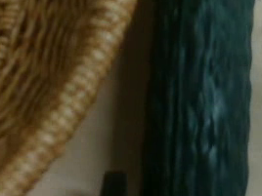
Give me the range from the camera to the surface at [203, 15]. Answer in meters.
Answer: 0.180 m.
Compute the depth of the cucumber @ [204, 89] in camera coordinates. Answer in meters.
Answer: 0.178 m.
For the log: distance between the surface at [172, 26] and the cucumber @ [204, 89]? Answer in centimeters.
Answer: 2.2 cm.
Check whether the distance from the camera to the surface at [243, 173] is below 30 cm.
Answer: Yes.
